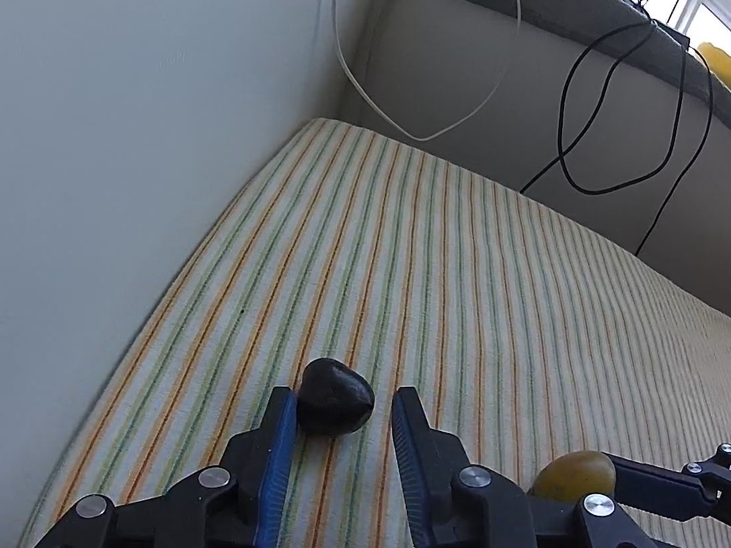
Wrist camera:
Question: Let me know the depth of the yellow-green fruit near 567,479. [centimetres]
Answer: 11.6

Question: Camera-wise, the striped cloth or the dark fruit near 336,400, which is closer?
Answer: dark fruit

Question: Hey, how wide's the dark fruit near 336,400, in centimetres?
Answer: 2.3

